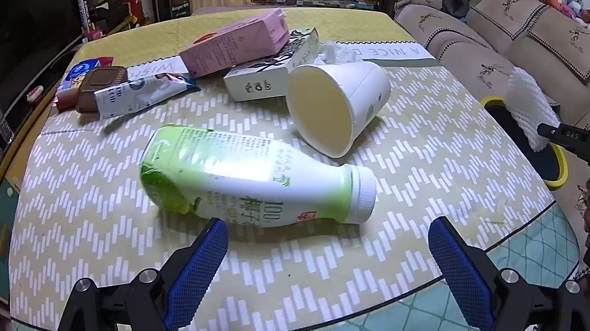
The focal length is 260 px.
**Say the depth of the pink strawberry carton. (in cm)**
About 23.1 cm.

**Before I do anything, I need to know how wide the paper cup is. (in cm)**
About 7.2 cm.

